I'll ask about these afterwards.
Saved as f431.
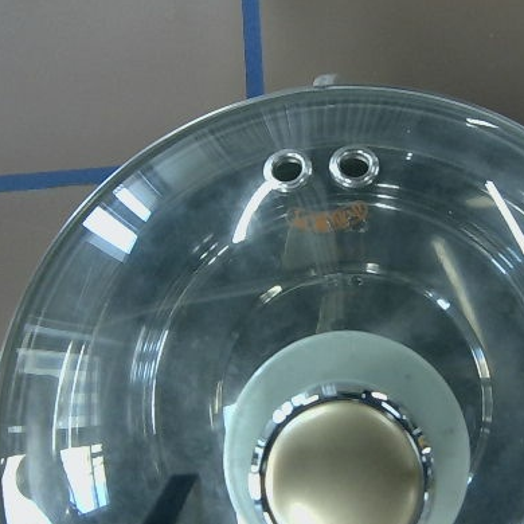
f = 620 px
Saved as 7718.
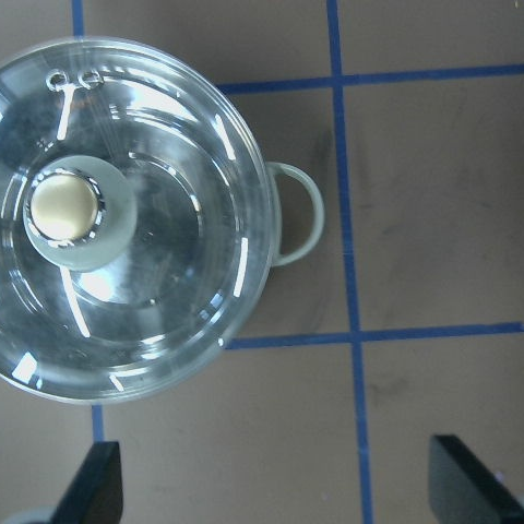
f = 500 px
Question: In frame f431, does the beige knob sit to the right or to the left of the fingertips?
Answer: left

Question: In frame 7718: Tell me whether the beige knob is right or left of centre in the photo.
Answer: left

